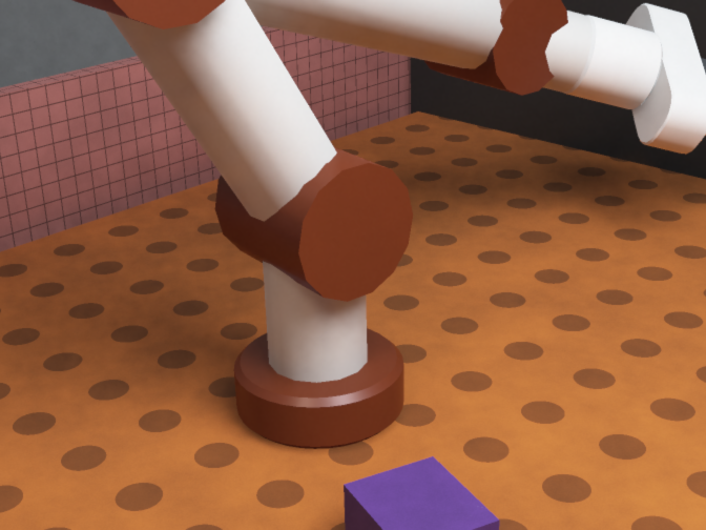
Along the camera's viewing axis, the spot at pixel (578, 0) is 110.5 cm out.
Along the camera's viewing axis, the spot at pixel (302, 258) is 60.4 cm out.
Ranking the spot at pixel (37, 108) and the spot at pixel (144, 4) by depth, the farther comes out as the spot at pixel (37, 108).
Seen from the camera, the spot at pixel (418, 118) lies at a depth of 127.7 cm.
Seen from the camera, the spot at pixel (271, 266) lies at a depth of 64.8 cm.
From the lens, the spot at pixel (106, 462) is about 65.6 cm away.
